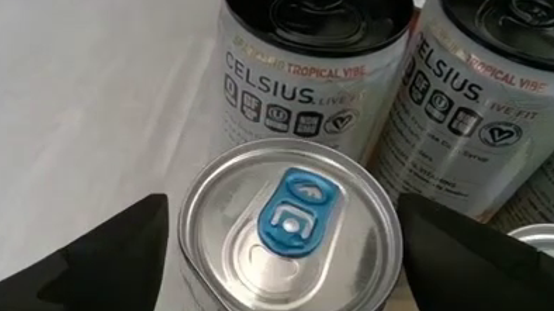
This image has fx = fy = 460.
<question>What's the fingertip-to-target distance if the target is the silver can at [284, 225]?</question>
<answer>1.7 centimetres</answer>
